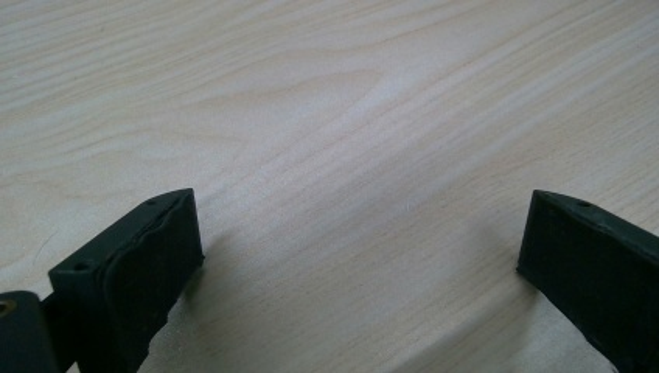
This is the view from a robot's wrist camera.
(1) Tell me the distance from the viewpoint to the surface at [383, 333].
Options: 0.092 m | 0.056 m
Solution: 0.092 m
(2) Tell me the distance from the viewpoint to the surface at [639, 355].
Options: 0.062 m | 0.202 m | 0.112 m | 0.034 m
Solution: 0.062 m
(3) Tell me the distance from the viewpoint to the surface at [193, 325].
Options: 0.021 m | 0.044 m | 0.093 m | 0.195 m
Solution: 0.093 m
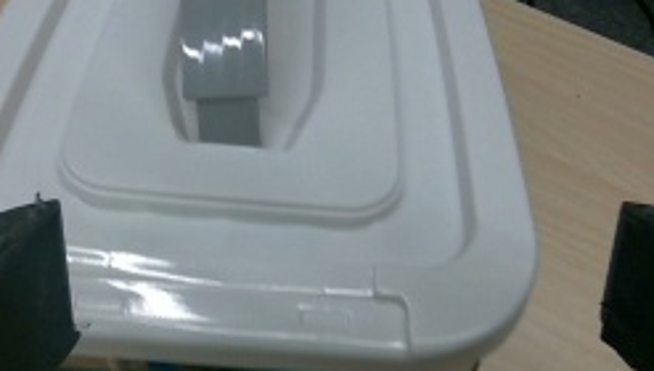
(4) Tell me the distance from the viewpoint to the surface at [636, 321].
Options: 0.086 m | 0.178 m
Solution: 0.086 m
(5) Tell me the distance from the viewpoint to the surface at [467, 192].
Options: 0.197 m | 0.118 m
Solution: 0.197 m
(6) Tell me the distance from the viewpoint to the surface at [54, 70].
Options: 0.109 m | 0.208 m
Solution: 0.208 m
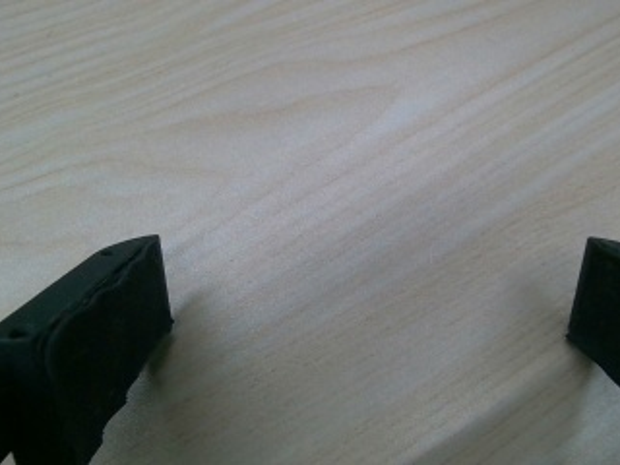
(7) Tell me the distance from the viewpoint to the surface at [431, 417].
Options: 0.091 m | 0.057 m | 0.145 m | 0.231 m
Solution: 0.091 m
(8) Tell me the distance from the viewpoint to the surface at [584, 138].
Options: 0.350 m | 0.120 m | 0.205 m | 0.070 m
Solution: 0.120 m
(9) Tell me the distance from the viewpoint to the surface at [76, 26].
Options: 0.871 m | 0.267 m | 0.482 m | 0.147 m
Solution: 0.147 m
